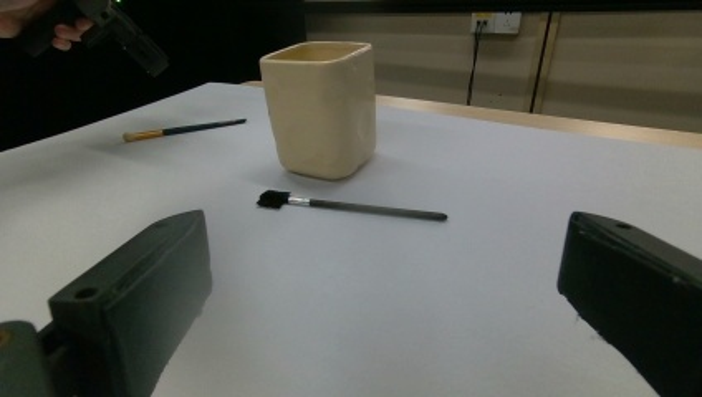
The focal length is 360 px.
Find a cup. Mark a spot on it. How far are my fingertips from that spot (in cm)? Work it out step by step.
Where the fingertips would meet: pixel (378, 218), depth ≈ 11.2 cm
Cup: pixel (322, 108), depth ≈ 29.5 cm
Forward = object depth − fingertip depth = 29.5 − 11.2 = 18.3 cm
Right of the fingertips ≈ -3.2 cm
Down from the fingertips ≈ -8.0 cm
Total distance = √(forward² + right² + down²) = √(18.3² + (-3.2)² + (-8.0)²) = 20.2 cm
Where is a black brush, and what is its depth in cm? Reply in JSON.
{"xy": [356, 205], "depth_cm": 29.9}
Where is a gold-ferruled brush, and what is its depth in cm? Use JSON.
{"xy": [182, 131], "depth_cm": 47.8}
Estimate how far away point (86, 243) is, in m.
0.29
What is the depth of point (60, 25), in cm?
38.6
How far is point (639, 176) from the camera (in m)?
0.31
